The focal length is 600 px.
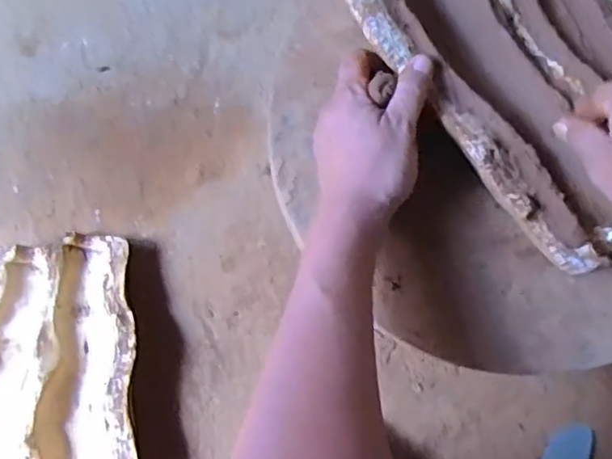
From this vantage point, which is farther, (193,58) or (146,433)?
(193,58)

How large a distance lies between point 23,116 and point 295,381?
613 mm

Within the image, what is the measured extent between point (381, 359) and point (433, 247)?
0.966 ft

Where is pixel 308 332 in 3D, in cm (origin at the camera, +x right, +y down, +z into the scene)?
(0.1, 5.8, 34.8)

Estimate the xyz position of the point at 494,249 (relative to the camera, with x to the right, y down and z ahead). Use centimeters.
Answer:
(14.5, 1.4, 46.8)

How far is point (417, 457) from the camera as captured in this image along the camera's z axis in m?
0.71

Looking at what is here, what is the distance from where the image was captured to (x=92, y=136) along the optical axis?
2.534 feet

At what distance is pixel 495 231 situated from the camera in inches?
18.43

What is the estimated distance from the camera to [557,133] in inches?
16.53

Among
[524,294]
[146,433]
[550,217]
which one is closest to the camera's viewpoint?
[550,217]

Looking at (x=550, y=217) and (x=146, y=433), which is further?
(x=146, y=433)

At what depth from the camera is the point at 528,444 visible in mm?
719

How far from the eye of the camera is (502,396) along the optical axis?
2.387 ft

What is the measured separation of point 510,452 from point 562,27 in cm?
48.5

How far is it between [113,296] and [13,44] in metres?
0.39

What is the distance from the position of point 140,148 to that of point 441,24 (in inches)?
17.67

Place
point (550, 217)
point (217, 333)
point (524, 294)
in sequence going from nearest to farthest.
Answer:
point (550, 217) < point (524, 294) < point (217, 333)

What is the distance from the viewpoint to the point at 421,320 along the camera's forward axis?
473 mm

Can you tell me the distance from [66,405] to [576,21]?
25.44 inches

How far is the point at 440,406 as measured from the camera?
724 mm

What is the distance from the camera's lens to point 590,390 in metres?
0.73

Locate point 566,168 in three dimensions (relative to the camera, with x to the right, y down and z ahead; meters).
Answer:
(0.186, -0.045, 0.430)

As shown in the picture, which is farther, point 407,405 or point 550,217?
point 407,405
